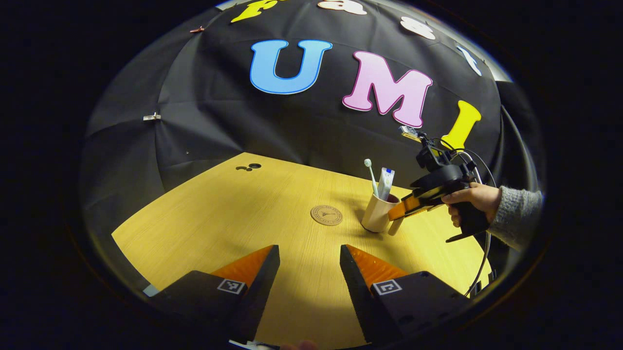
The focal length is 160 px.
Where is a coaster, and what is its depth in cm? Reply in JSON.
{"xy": [327, 214], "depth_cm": 40.3}
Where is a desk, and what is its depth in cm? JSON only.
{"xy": [233, 214], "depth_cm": 32.7}
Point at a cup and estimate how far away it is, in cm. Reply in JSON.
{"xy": [377, 214], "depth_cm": 34.4}
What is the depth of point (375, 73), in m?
0.427
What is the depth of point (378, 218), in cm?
34.5
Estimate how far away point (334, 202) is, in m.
0.474
